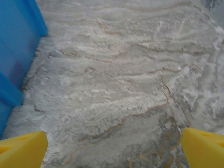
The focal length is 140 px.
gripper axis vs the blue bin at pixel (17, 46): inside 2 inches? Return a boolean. false
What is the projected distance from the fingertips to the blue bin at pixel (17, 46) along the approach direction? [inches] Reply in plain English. The approach-axis offset between the TCP and the blue bin at pixel (17, 46) is 3.8 inches.
